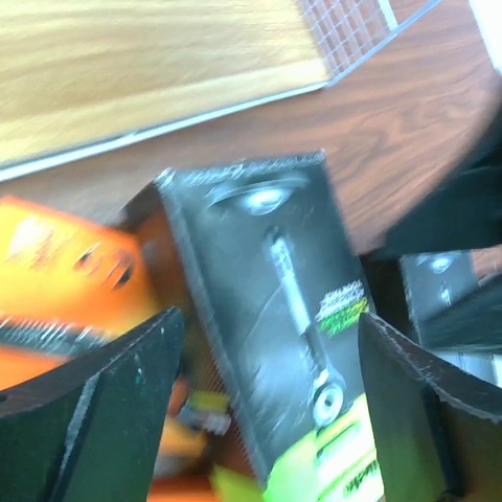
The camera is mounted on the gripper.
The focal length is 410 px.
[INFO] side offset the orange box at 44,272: Left 10.3 cm.
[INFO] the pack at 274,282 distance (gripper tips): 4.5 cm.
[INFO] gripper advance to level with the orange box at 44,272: 3.6 cm.
